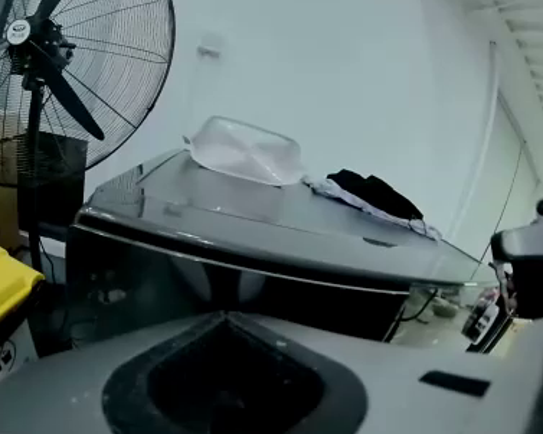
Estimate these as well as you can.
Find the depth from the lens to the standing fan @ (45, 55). Estimated at 26 cm.
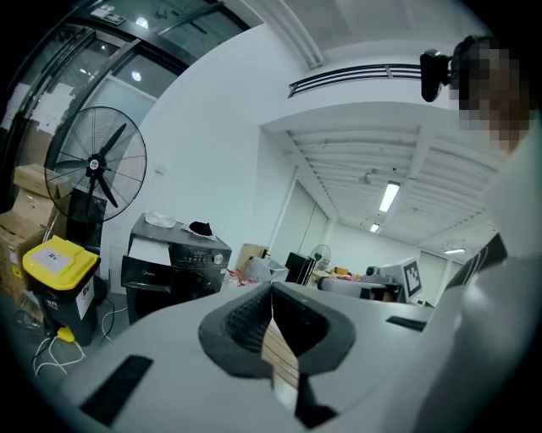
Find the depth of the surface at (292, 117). Estimated at 131 cm.
